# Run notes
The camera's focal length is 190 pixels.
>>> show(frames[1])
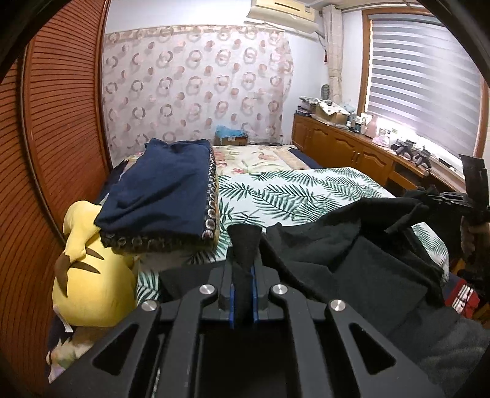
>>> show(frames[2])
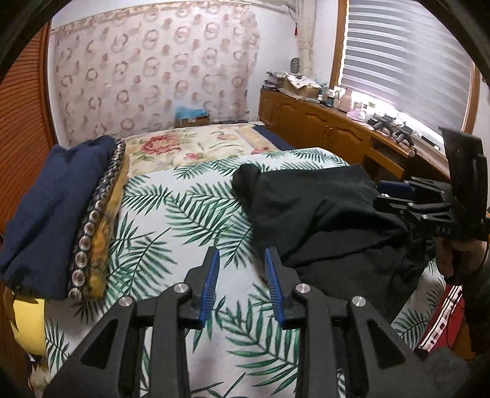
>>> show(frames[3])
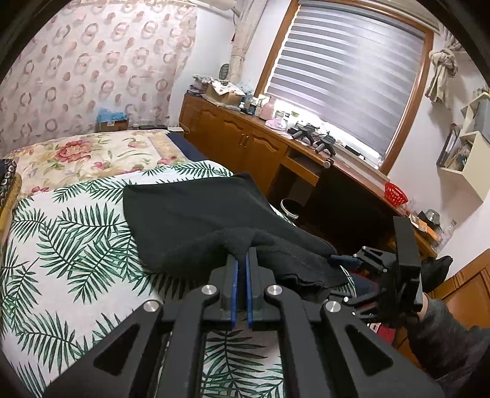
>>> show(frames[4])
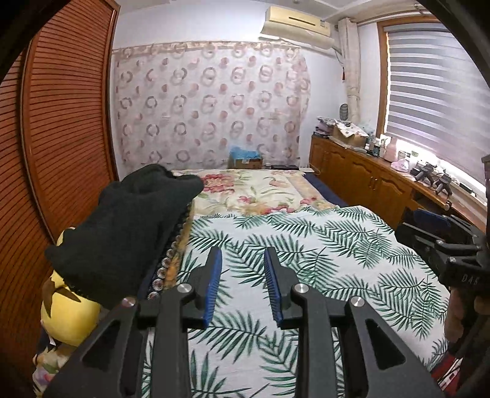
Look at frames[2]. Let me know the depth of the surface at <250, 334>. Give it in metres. Approx. 0.16 m.
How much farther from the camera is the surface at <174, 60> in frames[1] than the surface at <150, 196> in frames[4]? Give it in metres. 1.18 m.
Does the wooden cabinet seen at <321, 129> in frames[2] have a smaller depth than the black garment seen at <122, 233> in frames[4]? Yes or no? No.
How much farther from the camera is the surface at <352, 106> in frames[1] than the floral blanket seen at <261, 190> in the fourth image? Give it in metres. 0.48 m.
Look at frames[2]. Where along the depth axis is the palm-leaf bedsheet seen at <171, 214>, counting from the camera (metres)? Approx. 0.27 m.
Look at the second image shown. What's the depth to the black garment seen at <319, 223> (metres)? Approx. 0.24 m.
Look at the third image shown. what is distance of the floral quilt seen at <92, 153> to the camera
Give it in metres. Approx. 0.81 m.
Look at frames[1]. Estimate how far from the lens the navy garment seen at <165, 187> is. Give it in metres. Approx. 0.25 m.
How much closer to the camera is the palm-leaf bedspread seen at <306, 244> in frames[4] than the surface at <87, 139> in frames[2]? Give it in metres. 1.04 m.
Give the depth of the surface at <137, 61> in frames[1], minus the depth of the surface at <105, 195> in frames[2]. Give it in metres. 1.11 m.
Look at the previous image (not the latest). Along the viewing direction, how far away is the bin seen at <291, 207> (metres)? Approx. 1.56 m.
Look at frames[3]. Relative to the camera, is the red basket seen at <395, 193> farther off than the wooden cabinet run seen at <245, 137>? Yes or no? No.
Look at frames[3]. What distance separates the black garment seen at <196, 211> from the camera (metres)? Approx. 0.30 m.
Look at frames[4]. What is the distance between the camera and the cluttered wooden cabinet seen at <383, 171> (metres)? Approx. 1.18 m.
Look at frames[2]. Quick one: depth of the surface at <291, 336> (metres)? Approx. 0.15 m.
